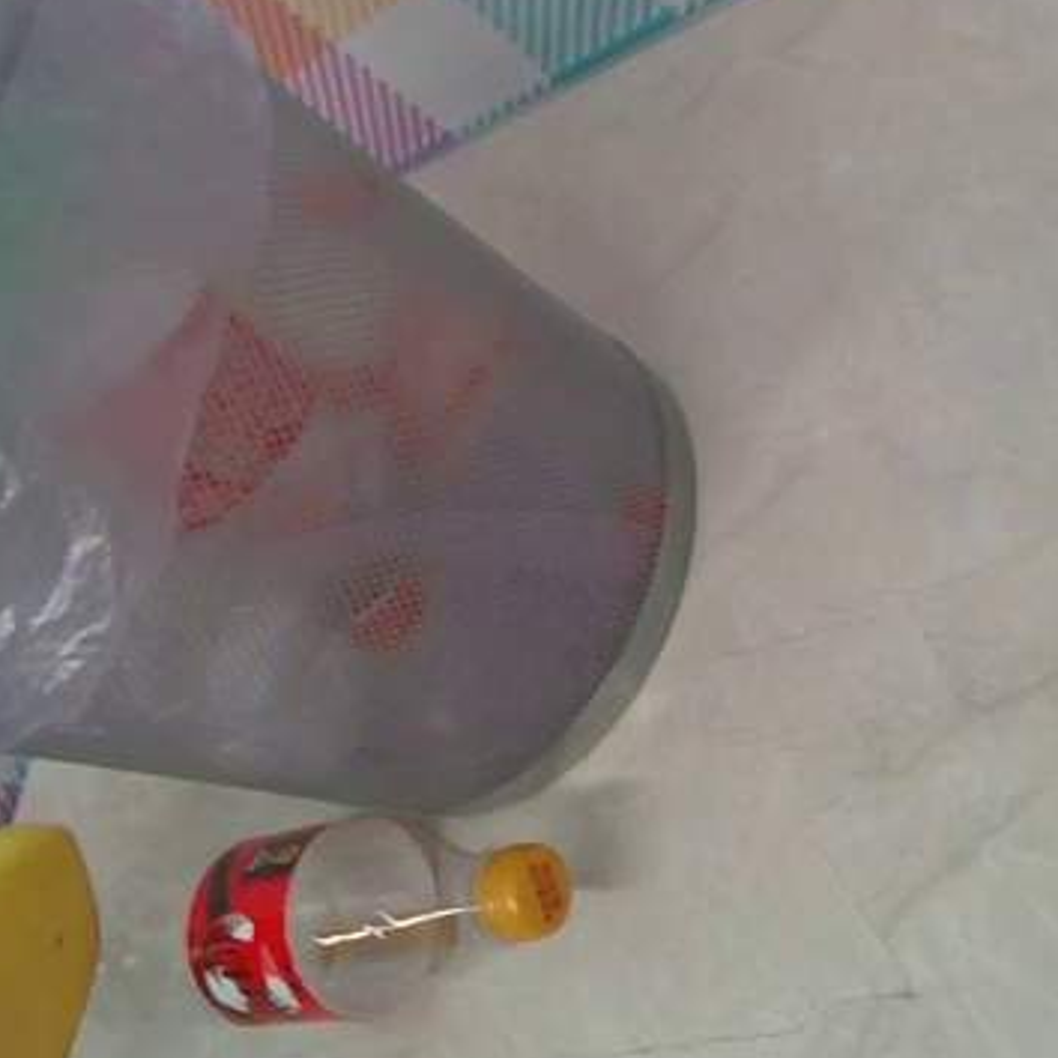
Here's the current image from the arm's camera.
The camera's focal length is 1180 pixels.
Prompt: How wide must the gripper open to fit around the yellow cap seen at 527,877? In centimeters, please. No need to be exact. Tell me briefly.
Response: About 3 cm, judging by the image.

